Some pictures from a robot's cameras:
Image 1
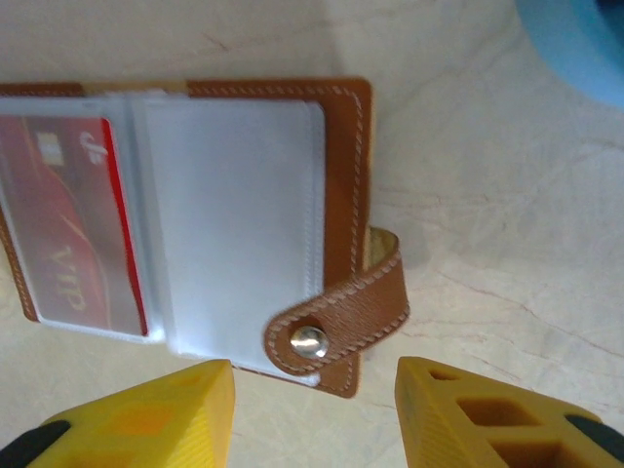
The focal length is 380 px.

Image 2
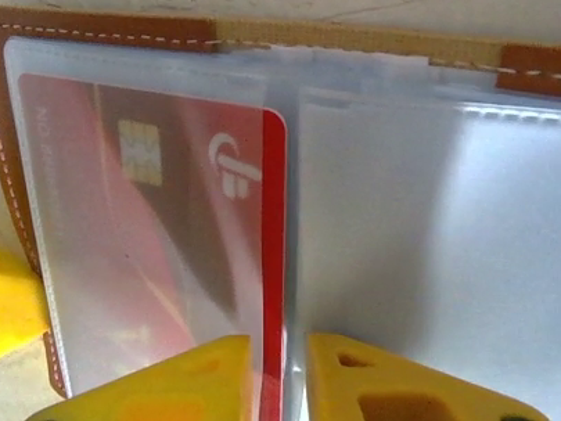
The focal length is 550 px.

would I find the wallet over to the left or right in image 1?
left
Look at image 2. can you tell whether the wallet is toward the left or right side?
right
